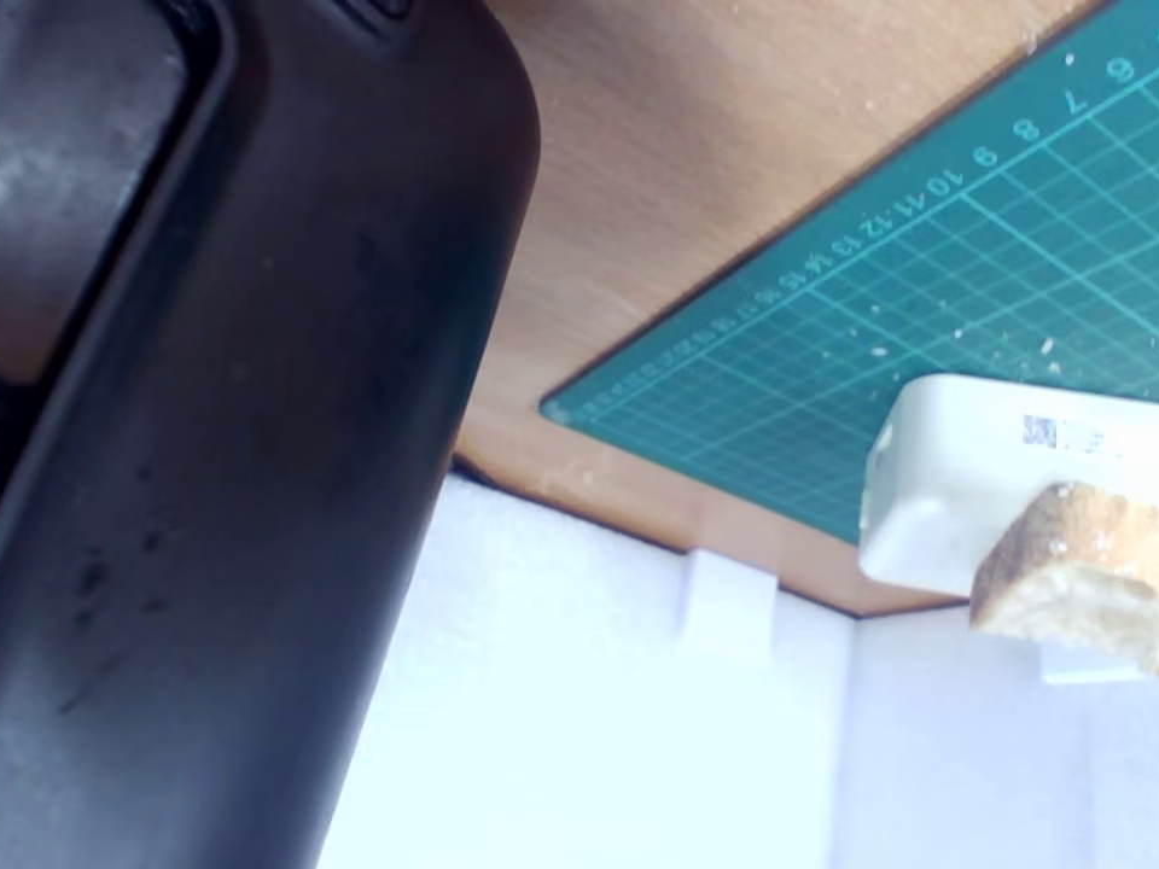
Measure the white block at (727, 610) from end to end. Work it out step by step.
Real size: about 7.4 cm
Endpoints: (722, 657), (733, 561)
Size in pixels = sqrt((733 - 722)^2 + (657 - 561)^2) = 97 px
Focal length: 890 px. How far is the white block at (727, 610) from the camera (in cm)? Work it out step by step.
Distance = focal length * real size / size in pixels = 890 * 7.4 / 97 = 67.9 cm
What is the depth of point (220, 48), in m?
0.156
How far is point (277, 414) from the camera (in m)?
0.158
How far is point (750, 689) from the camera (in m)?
0.693
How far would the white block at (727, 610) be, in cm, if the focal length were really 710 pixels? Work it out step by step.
Distance = focal length * real size / size in pixels = 710 * 7.4 / 97 = 54.2 cm
